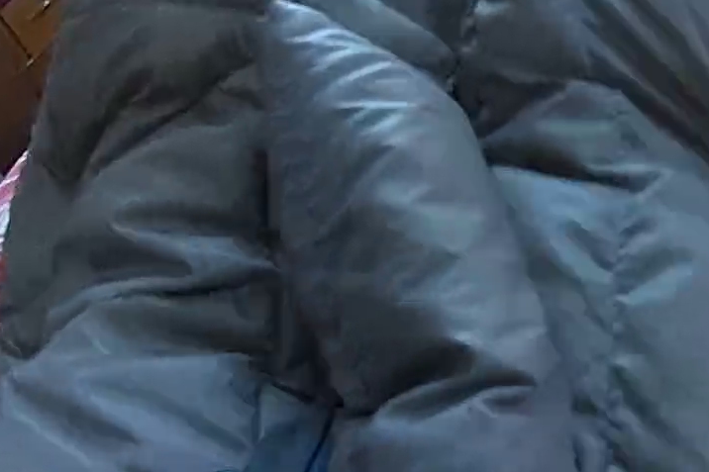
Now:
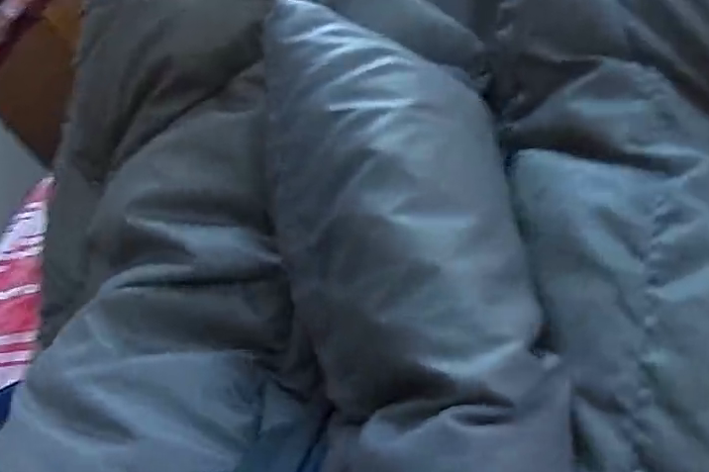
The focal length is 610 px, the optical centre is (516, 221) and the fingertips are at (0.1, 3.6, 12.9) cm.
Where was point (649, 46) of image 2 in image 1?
[612, 67]
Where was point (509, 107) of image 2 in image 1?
[477, 122]
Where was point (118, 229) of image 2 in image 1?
[101, 236]
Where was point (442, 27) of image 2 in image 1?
[421, 38]
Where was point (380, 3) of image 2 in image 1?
[355, 14]
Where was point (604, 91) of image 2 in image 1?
[571, 112]
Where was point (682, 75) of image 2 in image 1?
[645, 95]
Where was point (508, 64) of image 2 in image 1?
[472, 82]
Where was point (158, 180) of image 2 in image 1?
[142, 190]
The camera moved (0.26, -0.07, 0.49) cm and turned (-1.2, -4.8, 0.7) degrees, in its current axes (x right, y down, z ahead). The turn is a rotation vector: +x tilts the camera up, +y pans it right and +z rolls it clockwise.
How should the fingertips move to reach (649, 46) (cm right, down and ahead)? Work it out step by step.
In image 1: (612, 67)
Lens distortion: too large to triangulate
Depth ≈ 11.2 cm
Right of the camera ≈ 2.6 cm
Down from the camera ≈ -3.4 cm
From the fingertips = (right, down, depth) - fingertips = (2.6, -3.4, 11.2) - (0.1, 3.6, 12.9) = (2.5, -7.0, -1.7) cm
Is that point where the fingertips would close? no
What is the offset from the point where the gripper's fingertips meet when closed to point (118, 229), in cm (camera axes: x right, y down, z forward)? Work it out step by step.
In image 1: (101, 236)
Lens distortion: too large to triangulate
Depth ≈ 11.8 cm
Right of the camera ≈ -9.1 cm
Down from the camera ≈ 0.2 cm
From the fingertips = (right, down, depth) - fingertips = (-9.1, 0.2, 11.8) - (0.1, 3.6, 12.9) = (-9.2, -3.4, -1.1) cm
Is that point where the fingertips would close? no
